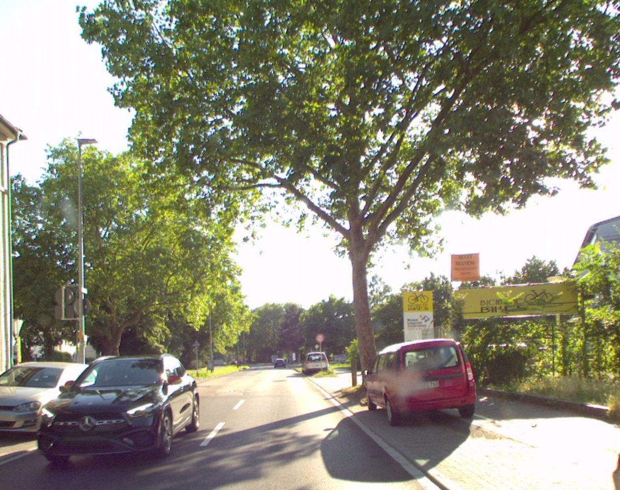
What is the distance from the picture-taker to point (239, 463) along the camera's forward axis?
267 inches

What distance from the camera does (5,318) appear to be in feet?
58.4

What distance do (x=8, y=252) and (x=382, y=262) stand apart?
14.6 m

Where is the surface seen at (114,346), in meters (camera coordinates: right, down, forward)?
(-17.22, 8.64, 44.25)

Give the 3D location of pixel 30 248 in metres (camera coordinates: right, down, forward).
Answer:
(-20.39, 0.24, 37.54)

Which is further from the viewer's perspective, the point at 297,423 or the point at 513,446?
the point at 297,423

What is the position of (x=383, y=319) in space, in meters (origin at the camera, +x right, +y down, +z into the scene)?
(9.47, 9.78, 69.15)

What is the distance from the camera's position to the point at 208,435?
30.3 ft

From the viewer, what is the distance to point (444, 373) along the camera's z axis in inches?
391

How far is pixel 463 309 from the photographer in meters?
18.9

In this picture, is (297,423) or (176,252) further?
(176,252)

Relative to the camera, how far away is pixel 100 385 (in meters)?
7.92

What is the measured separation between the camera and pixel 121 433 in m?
7.19

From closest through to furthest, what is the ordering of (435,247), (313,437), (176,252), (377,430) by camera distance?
(313,437) → (377,430) → (435,247) → (176,252)

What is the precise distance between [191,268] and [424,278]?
3771cm

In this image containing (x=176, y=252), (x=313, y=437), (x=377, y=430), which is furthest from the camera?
(x=176, y=252)

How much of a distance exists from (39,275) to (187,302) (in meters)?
14.1

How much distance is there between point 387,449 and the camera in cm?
772

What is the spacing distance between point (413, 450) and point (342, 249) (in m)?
16.8

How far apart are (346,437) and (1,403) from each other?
634 cm

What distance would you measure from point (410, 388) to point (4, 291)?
1520 centimetres

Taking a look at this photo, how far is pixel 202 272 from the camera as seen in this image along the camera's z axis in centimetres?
4414

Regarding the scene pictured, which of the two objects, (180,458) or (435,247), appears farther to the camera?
(435,247)
